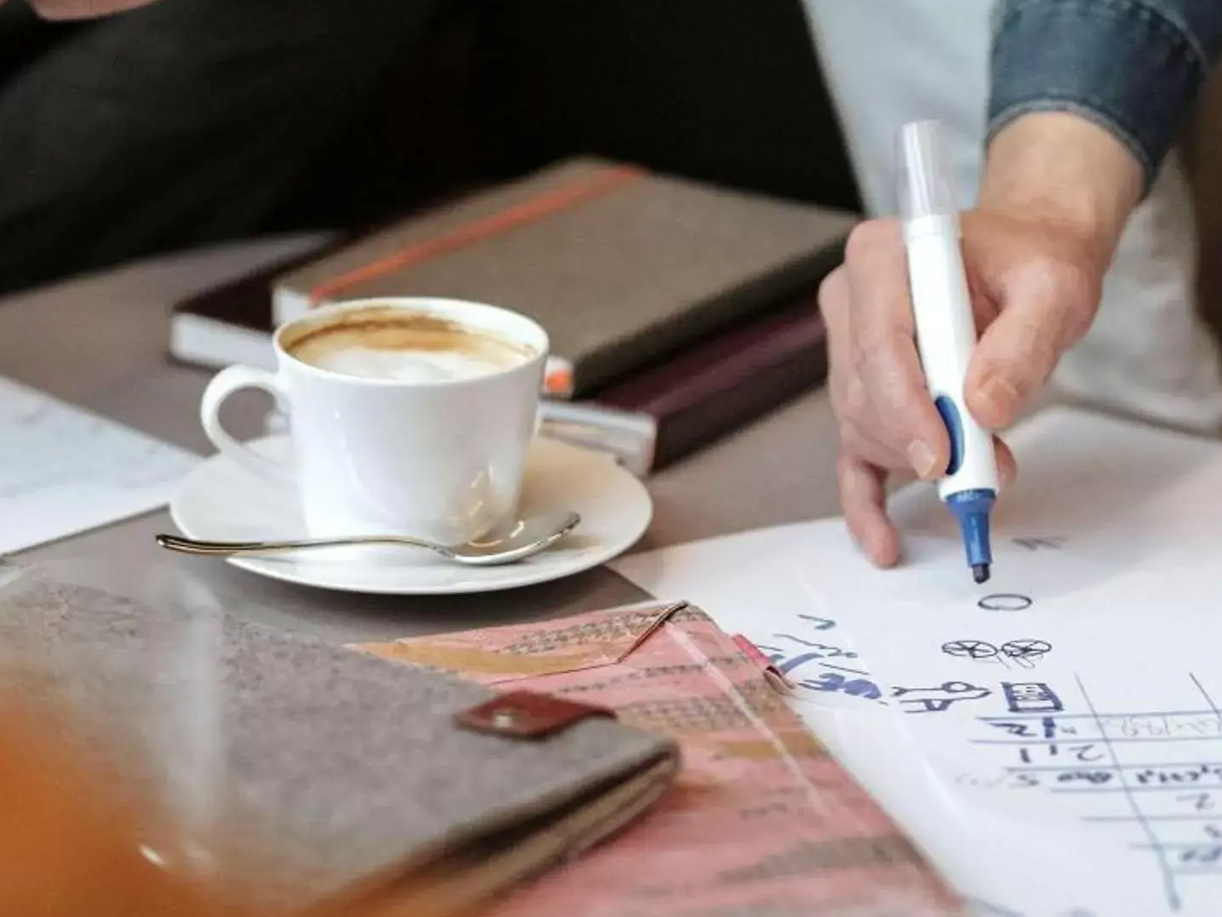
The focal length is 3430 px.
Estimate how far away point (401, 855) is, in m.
0.805
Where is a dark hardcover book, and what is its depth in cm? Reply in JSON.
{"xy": [589, 263], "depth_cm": 121.4}
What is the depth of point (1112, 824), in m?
0.883
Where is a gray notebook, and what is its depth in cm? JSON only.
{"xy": [353, 760], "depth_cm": 83.7}
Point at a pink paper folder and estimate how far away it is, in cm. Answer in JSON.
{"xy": [712, 835], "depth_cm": 85.6}
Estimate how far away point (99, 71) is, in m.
1.453
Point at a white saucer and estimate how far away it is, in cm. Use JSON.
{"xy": [410, 568], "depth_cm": 101.0}
